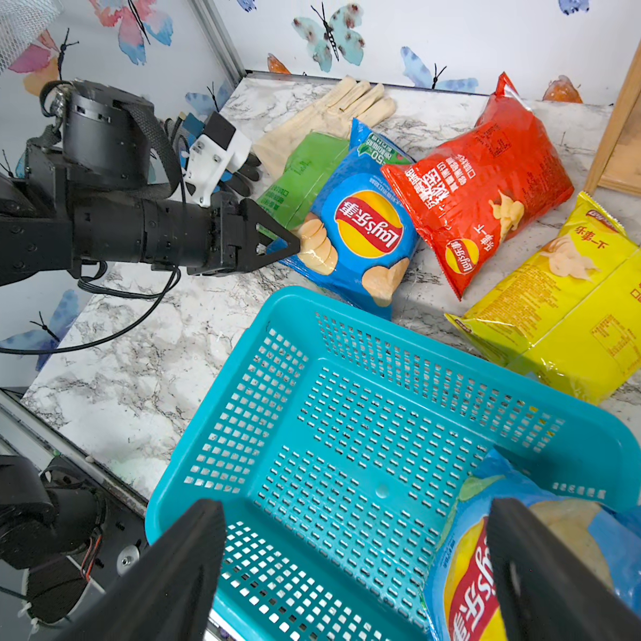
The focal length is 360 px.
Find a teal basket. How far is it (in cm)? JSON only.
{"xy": [345, 425], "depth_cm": 41.8}
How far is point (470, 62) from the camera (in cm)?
57.1
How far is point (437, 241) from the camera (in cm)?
42.0
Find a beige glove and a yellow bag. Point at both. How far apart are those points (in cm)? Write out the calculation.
Beige glove: at (352, 101), depth ~ 63.7 cm
Yellow bag: at (587, 310), depth ~ 34.1 cm
Offset across the image ~ 41.5 cm
Depth offset = 63.7 - 34.1 = 29.6 cm
Straight-line distance = sqrt(offset across the image**2 + depth offset**2) = sqrt(41.5**2 + 29.6**2) = 51.0 cm
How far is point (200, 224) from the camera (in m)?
0.31
